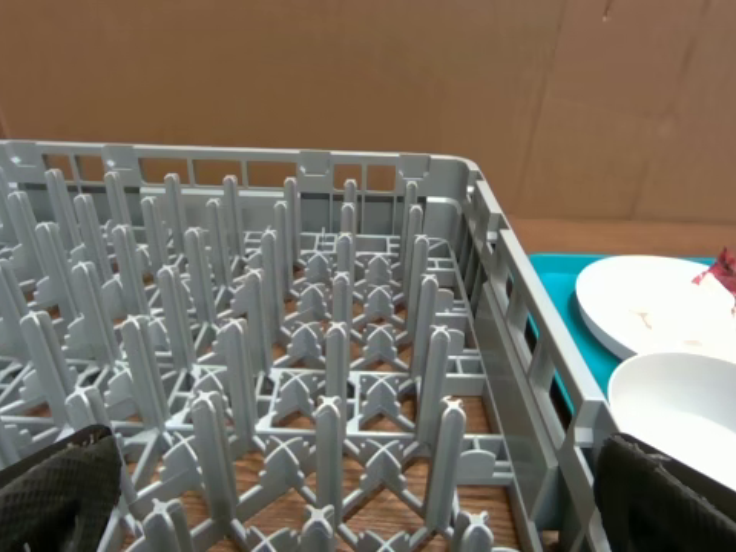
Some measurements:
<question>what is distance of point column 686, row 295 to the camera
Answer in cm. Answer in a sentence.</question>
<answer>The estimated depth of point column 686, row 295 from the camera is 44.2 cm.</answer>
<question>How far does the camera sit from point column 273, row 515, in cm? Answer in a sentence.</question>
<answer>The image puts point column 273, row 515 at a depth of 25.4 cm.</answer>
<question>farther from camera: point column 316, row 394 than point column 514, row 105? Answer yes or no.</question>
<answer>no</answer>
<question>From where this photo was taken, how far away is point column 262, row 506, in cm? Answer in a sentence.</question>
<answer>Measured from the camera, point column 262, row 506 is 25.1 cm away.</answer>
